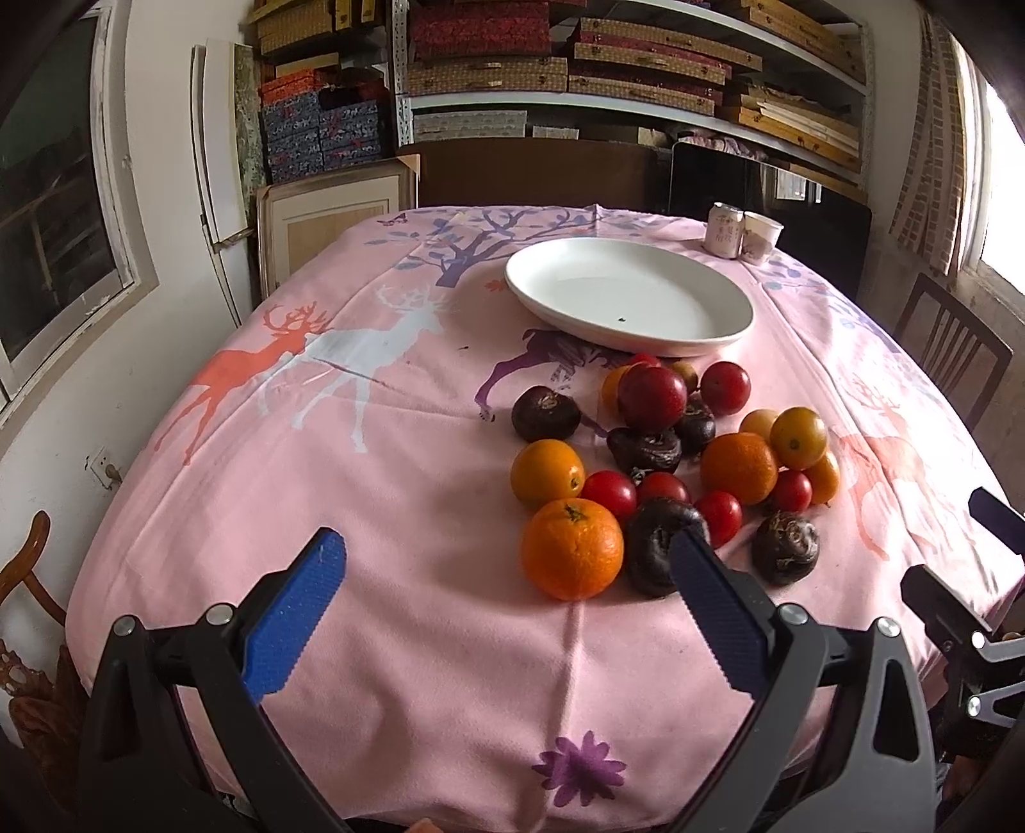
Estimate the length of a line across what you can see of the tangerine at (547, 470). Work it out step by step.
Physical span ≈ 3.6 cm
Opposite edges: (510, 482), (580, 461)
Span in pixels = sqrt((580 - 510)^2 + (482 - 461)^2) = 73 px
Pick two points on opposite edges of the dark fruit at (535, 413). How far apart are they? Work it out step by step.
Physical span ≈ 4.3 cm
Opposite edges: (511, 415), (580, 410)
Span in pixels = sqrt((580 - 511)^2 + (415 - 410)^2) = 69 px
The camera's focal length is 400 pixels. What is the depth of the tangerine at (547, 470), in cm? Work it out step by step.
Distance = focal length * physical span / span in pixels = 400 * 3.6 / 73 = 19.7 cm
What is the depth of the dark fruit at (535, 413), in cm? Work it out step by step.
Distance = focal length * physical span / span in pixels = 400 * 4.3 / 69 = 24.9 cm
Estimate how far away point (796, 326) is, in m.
0.382
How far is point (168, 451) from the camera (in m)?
0.210
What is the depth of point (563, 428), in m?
0.236
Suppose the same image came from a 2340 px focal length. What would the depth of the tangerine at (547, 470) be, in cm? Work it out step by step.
Distance = focal length * physical span / span in pixels = 2340 * 3.6 / 73 = 115.4 cm
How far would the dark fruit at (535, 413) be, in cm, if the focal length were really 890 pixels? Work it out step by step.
Distance = focal length * physical span / span in pixels = 890 * 4.3 / 69 = 55.5 cm
